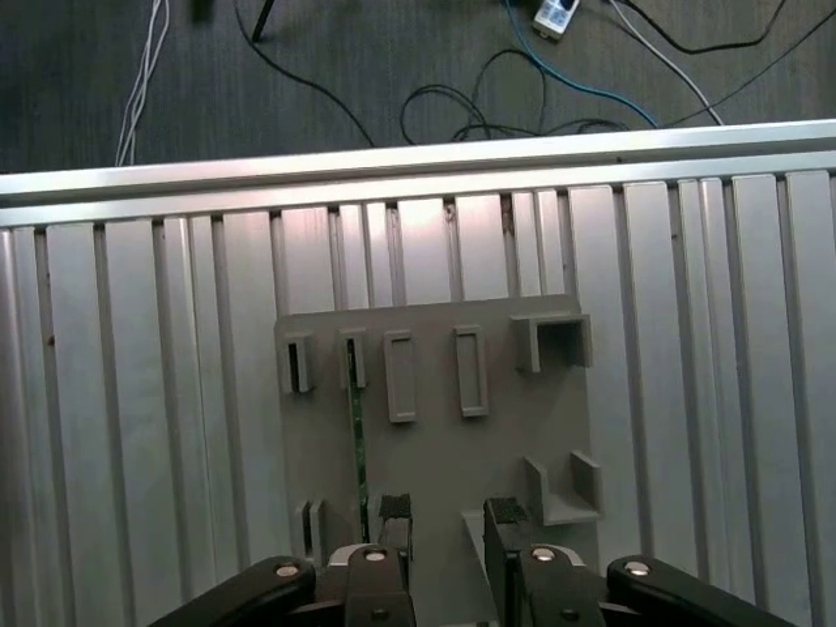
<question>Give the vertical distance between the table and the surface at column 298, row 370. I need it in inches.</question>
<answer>0.8</answer>
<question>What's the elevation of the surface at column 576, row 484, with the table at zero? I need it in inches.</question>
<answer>0.6</answer>
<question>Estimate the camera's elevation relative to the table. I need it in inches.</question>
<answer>14.0</answer>
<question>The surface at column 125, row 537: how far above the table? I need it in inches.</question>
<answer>0.0</answer>
